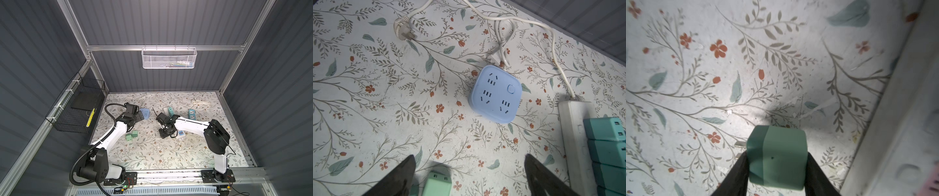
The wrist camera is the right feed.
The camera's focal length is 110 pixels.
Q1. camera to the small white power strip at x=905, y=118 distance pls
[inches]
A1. Roughly 3.1 in.

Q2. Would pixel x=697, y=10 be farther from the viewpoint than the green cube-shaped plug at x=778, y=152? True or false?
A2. True.

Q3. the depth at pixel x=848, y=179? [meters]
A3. That's 0.118 m.

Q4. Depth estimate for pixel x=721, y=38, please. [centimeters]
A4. That's 10.7 cm.

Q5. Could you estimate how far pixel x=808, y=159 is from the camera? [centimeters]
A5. That's 8.5 cm.

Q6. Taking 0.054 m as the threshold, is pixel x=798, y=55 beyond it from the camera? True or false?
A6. True.

